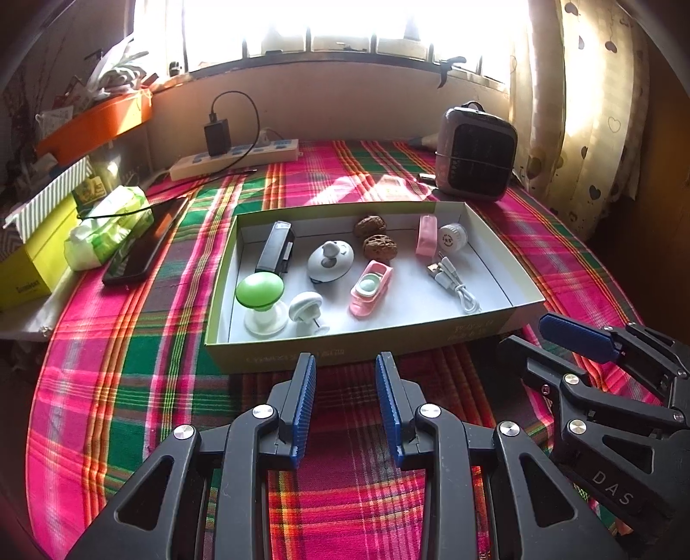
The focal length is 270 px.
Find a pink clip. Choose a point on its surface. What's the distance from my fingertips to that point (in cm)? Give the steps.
Where the fingertips would meet: pixel (344, 361), depth ≈ 13.1 cm
Pink clip: pixel (370, 288), depth ≈ 18.4 cm
Forward = object depth − fingertip depth = 18.4 − 13.1 = 5.3 cm
Right of the fingertips ≈ 1.8 cm
Down from the fingertips ≈ -3.7 cm
Straight-line distance = √(forward² + right² + down²) = √(5.3² + 1.8² + (-3.7)²) = 6.7 cm
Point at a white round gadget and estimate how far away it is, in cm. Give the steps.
Position in the image: (331, 261)
Opposite edges: (309, 277), (350, 246)
Apparent span = √((350 − 309)² + (277 − 246)²) = 51 px
Real span ≈ 4.1 cm
Depth = focal length × real span ÷ apparent span = 270 × 4.1 ÷ 51 = 21.7 cm
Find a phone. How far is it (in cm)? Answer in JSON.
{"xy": [133, 261], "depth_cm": 23.2}
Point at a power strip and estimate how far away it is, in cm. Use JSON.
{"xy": [281, 150], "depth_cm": 40.6}
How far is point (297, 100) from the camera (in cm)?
45.6
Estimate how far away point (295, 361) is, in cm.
15.4
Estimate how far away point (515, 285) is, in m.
0.198
